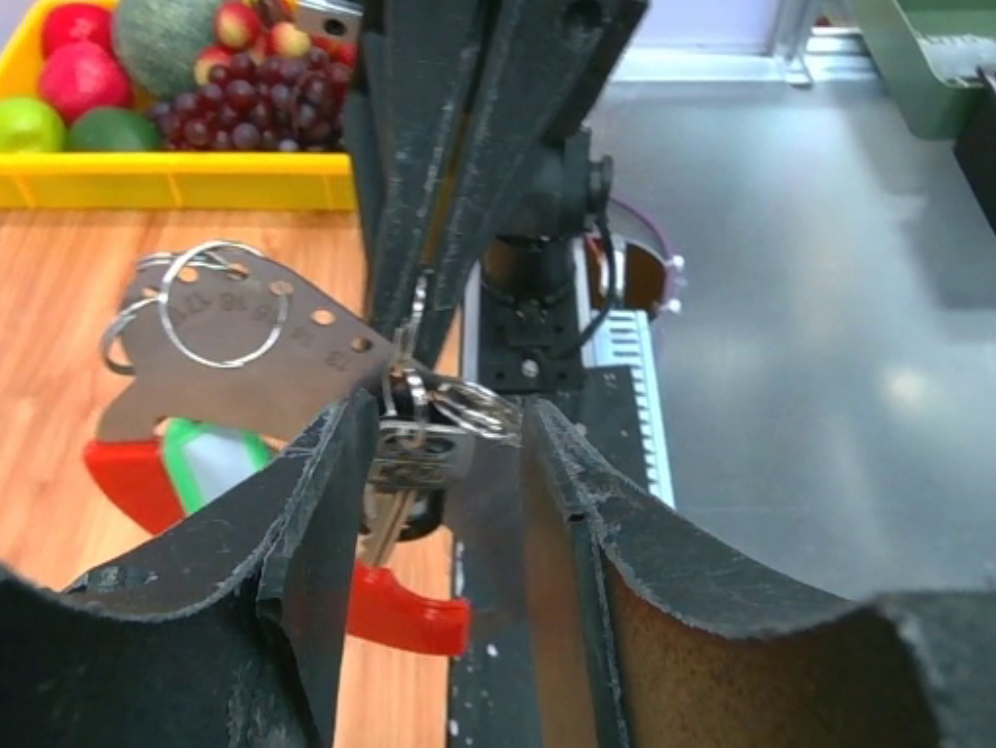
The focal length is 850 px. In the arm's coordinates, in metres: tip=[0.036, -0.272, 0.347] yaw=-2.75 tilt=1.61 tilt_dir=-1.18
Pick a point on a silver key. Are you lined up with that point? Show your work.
Silver key: pixel (409, 461)
Spot straight below the gripper: below the image
Gap right in the image ≈ -0.008 m
Gap up in the image ≈ 0.007 m
Image right, in the arm's axes = (cos(yaw), sin(yaw)) = (cos(-2.75), sin(-2.75)) = (-0.924, -0.382)
Image up, in the arm's axes = (-sin(yaw), cos(yaw)) = (0.382, -0.924)
Move = gap right · image right + gap up · image up = -0.008 · (-0.924, -0.382) + 0.007 · (0.382, -0.924) = (0.010, -0.003) m
Goal = tip + move = (0.036, -0.272) + (0.010, -0.003) = (0.046, -0.275) m
Distance to move = √(0.010² + (-0.003)²) = 0.010 m
Lined up (within 0.02 m)? 0.010 < 0.02, so yes
